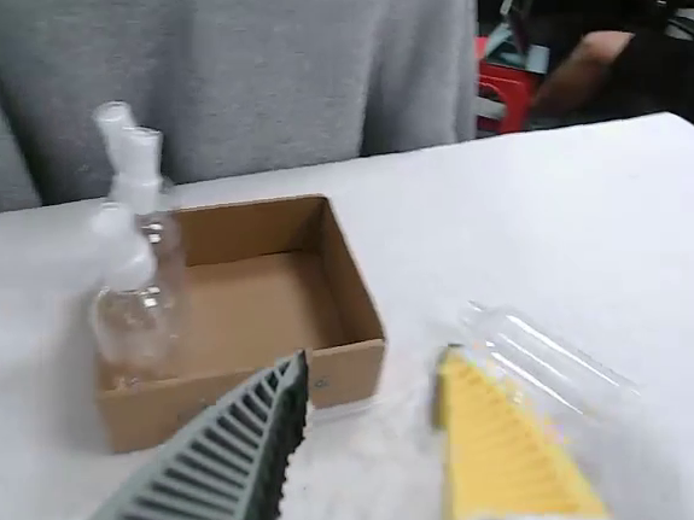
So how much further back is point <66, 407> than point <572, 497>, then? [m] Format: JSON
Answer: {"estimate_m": 0.252}
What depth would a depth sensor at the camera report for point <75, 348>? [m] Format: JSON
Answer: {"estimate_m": 0.360}
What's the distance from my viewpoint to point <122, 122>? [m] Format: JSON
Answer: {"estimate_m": 0.286}
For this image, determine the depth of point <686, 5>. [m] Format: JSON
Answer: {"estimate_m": 1.520}
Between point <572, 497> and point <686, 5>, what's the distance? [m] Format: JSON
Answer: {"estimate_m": 1.875}
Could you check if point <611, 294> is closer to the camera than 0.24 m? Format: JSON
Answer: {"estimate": false}
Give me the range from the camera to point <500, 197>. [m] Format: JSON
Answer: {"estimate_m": 0.518}
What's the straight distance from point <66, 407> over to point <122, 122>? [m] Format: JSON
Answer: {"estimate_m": 0.172}
